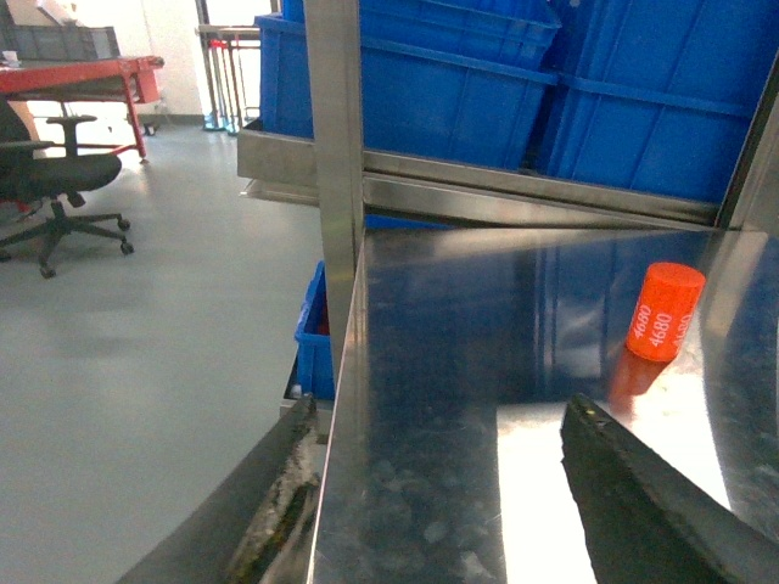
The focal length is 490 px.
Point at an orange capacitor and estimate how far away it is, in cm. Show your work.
Location: (663, 313)
Edges: (647, 360), (680, 263)
Size in pixels = √((680 − 647)² + (360 − 263)²) = 102 px
Actual size ≈ 9.4 cm
Depth = focal length × actual size / size in pixels = 490 × 9.4 / 102 = 45.2 cm
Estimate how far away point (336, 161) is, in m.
0.693
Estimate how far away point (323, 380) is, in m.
1.074
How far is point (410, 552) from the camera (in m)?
0.293
